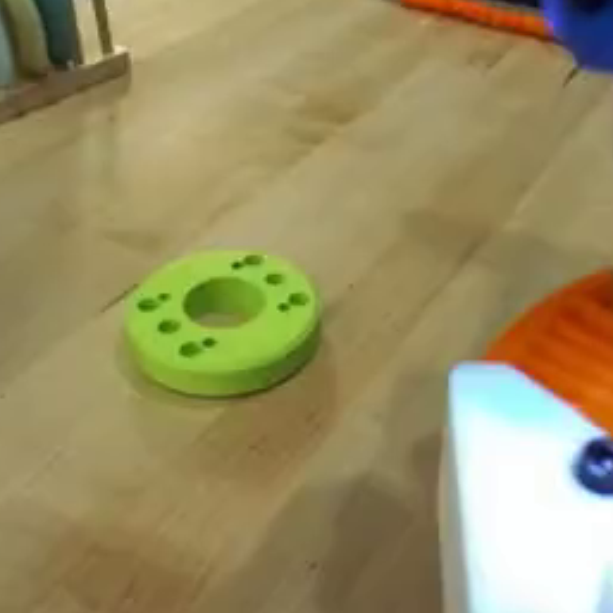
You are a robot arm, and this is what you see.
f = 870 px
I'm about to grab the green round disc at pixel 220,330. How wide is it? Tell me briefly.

Best guess: 8.6 centimeters.

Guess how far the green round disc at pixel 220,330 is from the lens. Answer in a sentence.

The depth is 39.3 centimeters.

